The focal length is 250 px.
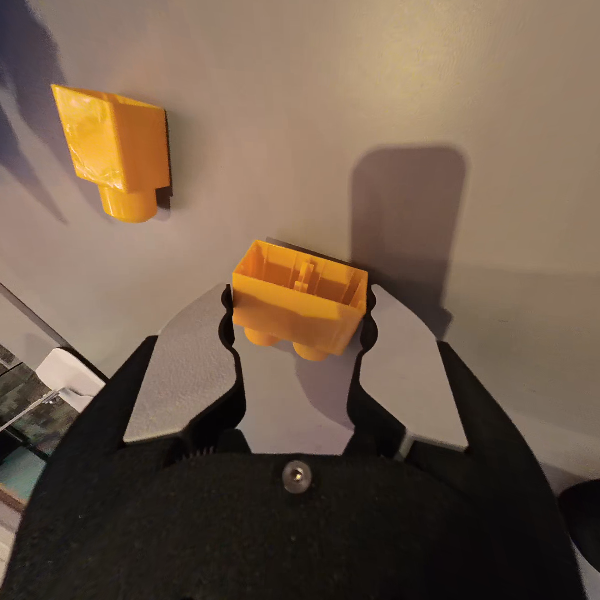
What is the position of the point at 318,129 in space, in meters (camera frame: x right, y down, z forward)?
(0.009, -0.077, 0.115)

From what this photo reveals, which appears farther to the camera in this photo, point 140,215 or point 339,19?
point 140,215

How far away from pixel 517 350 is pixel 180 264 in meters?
0.217

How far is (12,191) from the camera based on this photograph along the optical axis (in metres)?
0.199

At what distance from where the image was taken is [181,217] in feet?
0.531

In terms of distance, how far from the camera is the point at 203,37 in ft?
0.362

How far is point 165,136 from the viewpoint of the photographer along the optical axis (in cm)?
13.6

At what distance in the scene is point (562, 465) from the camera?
0.167m

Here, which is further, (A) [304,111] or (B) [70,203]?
(B) [70,203]

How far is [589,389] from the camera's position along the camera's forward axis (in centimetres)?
13.6

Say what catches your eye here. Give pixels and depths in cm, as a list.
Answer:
- grey table [324,97]: 10.8 cm
- two-stud yellow block [297,307]: 11.7 cm

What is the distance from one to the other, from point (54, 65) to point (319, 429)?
306 millimetres

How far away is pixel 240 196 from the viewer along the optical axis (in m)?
0.142

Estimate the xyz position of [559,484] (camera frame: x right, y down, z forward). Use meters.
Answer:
(0.181, 0.129, 0.176)

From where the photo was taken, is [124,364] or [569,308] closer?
[124,364]

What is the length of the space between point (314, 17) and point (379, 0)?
0.078 feet

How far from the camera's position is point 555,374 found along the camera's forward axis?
5.41 inches

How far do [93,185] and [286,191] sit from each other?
0.139 meters
